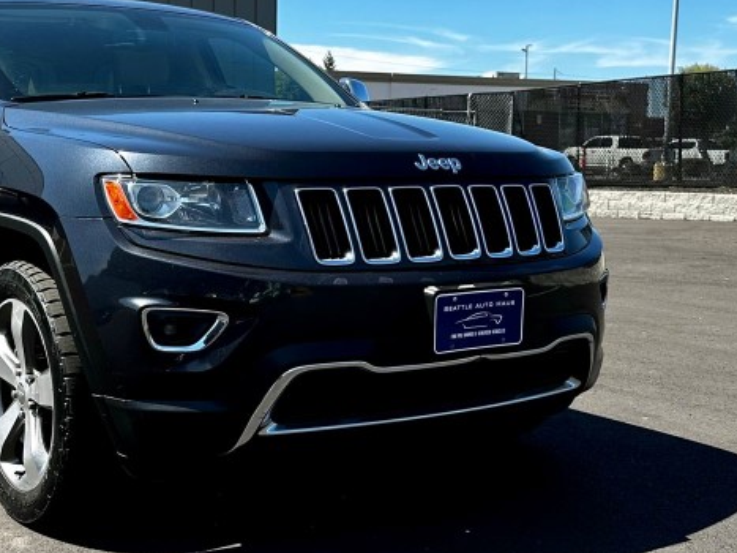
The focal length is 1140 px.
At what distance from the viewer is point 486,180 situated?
3642mm

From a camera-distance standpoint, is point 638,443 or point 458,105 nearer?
point 638,443

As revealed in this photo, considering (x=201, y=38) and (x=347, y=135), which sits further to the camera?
(x=201, y=38)

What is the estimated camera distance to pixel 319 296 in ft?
10.4

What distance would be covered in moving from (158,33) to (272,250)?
1.97m

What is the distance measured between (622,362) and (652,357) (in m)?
0.29

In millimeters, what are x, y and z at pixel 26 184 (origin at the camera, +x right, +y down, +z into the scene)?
(-1072, -289, 3471)

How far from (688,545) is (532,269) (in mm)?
988

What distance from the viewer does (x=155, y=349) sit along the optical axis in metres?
3.11

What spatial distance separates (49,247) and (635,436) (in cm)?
277

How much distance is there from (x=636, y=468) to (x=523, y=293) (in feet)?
4.08

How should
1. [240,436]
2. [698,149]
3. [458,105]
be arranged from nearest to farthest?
[240,436] → [698,149] → [458,105]

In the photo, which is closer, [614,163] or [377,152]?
[377,152]

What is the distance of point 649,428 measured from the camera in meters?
5.12

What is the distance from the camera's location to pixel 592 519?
389cm

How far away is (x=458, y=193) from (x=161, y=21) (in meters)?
2.00

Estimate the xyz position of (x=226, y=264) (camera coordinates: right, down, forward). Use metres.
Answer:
(-0.40, -0.03, 3.13)

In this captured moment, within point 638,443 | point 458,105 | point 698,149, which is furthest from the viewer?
point 458,105

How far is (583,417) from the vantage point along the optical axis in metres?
5.30

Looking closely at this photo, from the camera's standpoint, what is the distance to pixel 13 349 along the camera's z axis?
365cm

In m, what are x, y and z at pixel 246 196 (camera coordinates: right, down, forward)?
(-0.35, -0.23, 3.24)

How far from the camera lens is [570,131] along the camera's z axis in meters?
24.0

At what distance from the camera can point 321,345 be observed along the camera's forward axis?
318cm
